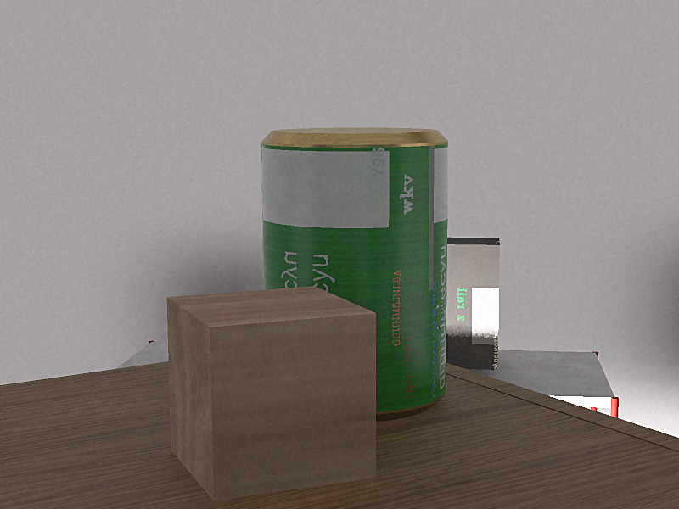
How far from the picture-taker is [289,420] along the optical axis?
0.354 metres

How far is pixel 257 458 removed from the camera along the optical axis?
35.2cm

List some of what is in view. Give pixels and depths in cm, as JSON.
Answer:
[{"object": "block", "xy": [272, 389], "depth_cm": 35.0}]

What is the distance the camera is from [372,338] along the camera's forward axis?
0.361 m

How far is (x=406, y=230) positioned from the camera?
1.380ft

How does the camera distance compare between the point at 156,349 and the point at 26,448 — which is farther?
the point at 156,349

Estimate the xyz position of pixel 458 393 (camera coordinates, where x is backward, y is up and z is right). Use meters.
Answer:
(-0.471, -0.058, 0.050)

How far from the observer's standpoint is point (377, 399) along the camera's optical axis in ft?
1.396

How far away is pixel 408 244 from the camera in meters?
0.422

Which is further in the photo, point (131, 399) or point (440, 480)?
point (131, 399)

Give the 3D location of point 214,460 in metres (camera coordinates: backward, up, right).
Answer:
(-0.346, -0.063, -0.039)

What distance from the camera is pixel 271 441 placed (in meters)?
0.353

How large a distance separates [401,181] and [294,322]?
0.090 metres

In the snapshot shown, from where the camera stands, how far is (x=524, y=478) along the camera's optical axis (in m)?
0.367

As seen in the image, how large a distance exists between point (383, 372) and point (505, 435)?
5.1cm

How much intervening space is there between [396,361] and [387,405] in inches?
0.67

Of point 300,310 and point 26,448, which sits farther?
point 26,448

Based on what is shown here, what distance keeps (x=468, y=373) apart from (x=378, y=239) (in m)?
0.112
